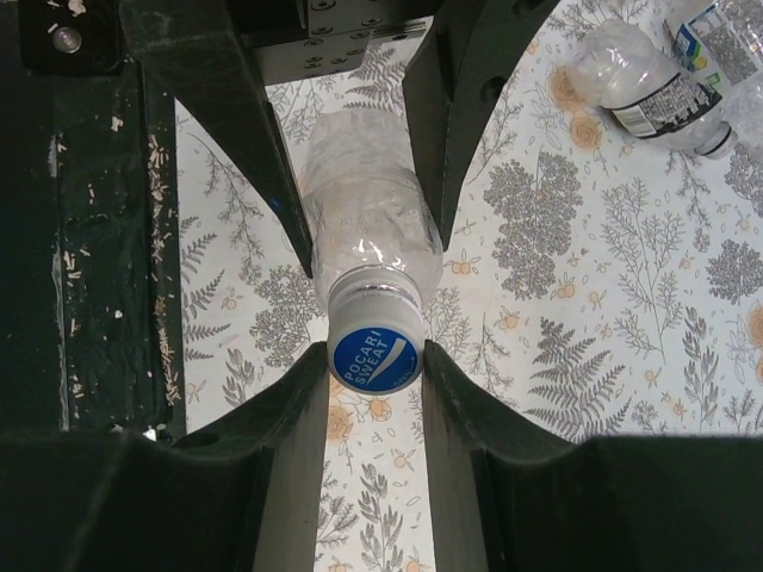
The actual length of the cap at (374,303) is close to 4.0 centimeters.
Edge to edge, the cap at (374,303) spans 2.8 centimeters.
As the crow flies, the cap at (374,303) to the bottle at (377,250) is 3.2 centimeters.
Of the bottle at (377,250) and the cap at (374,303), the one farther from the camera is the bottle.
